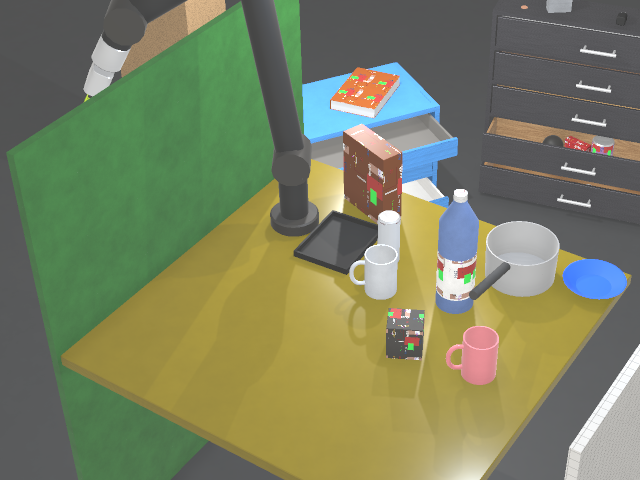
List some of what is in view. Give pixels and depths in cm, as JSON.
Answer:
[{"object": "plate", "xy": [594, 279], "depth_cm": 284.5}, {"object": "mug", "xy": [378, 272], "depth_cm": 276.2}]

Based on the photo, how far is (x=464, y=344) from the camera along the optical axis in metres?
2.545

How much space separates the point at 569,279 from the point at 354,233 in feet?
1.780

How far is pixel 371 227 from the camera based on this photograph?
9.914 feet

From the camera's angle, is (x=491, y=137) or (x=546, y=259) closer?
(x=546, y=259)

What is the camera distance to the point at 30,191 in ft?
7.946

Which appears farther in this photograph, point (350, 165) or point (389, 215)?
point (350, 165)

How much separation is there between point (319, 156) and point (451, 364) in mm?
1419

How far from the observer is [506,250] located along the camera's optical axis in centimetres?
292.5

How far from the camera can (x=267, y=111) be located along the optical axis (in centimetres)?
283.0

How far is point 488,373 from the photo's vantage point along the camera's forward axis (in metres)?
2.567

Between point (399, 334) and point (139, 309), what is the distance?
626 millimetres

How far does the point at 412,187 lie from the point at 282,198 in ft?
4.099

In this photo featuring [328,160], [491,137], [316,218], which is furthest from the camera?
[491,137]

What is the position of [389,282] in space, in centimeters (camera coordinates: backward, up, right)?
(-278.5, -9.8, 16.1)

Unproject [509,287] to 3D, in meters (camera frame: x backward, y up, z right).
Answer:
(-2.800, -0.111, 0.441)

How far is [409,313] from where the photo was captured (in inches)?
103.83

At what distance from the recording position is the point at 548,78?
13.220 ft
